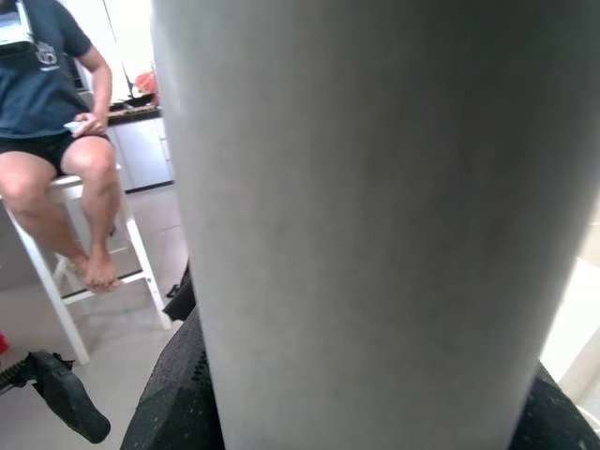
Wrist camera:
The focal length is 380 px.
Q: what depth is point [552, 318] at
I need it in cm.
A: I'd estimate 5.8 cm.
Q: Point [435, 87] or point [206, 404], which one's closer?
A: Point [435, 87] sits closer.
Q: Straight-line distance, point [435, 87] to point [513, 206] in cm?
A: Around 1.7 cm, point to point.
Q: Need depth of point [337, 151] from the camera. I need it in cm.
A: Point [337, 151] sits about 4.4 cm away.
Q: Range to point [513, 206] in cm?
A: 4.6 cm from the camera.
